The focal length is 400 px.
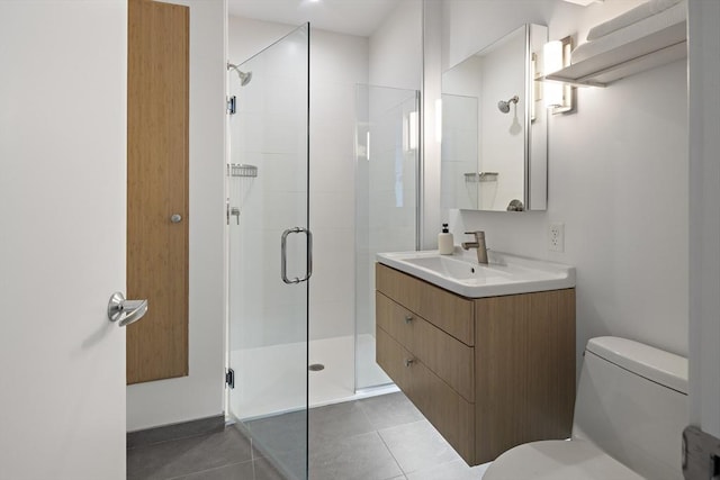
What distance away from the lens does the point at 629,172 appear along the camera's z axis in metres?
1.41

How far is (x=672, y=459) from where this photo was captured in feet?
3.52

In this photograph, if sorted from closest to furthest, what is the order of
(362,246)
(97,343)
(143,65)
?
(97,343) → (143,65) → (362,246)

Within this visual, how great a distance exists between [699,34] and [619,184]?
50.2 inches

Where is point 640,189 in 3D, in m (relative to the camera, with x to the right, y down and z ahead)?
(0.96, -0.17, 1.37)

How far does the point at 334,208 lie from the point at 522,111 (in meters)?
1.88

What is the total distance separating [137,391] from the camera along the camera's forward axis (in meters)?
2.06

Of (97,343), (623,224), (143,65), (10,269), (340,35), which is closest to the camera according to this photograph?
(10,269)

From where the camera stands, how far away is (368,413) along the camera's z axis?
92.6 inches

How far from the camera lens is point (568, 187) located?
5.43 feet

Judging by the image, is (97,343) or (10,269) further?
(97,343)

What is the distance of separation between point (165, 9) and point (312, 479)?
233 centimetres

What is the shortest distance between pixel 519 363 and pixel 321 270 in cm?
210

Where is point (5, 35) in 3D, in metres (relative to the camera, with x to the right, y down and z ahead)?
(-0.44, -0.25, 0.50)

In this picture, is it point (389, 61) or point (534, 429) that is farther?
point (389, 61)

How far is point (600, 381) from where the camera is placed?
51.3 inches

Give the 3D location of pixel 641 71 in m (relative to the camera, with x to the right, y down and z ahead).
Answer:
(0.94, -0.56, 1.34)

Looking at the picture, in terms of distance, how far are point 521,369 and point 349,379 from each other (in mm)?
1511

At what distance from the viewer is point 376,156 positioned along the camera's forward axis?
2668mm

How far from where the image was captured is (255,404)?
2.06m

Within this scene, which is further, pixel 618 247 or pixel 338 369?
pixel 338 369

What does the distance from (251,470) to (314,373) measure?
1034 millimetres

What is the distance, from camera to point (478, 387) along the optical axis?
1.44 metres
